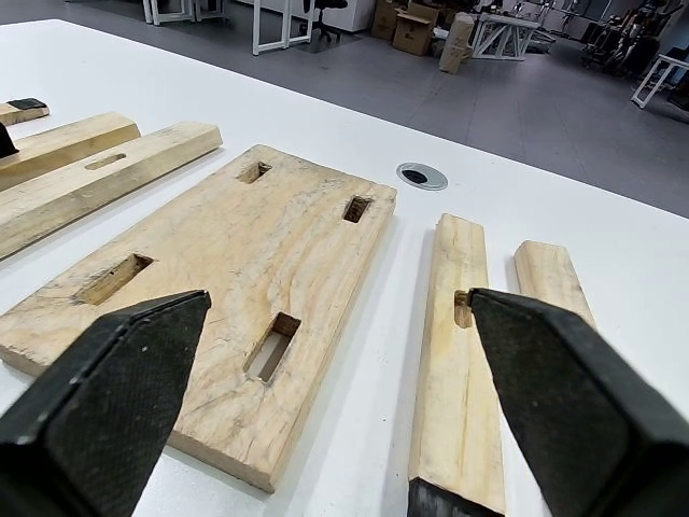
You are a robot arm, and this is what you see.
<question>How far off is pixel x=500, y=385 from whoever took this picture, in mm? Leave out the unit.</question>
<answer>83</answer>
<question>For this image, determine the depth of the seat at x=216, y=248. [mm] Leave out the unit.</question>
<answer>195</answer>
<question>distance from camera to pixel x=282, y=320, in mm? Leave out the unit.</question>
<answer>172</answer>
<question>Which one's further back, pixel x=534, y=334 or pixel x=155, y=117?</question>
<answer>pixel x=155, y=117</answer>
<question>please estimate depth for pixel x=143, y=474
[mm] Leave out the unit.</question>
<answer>68</answer>
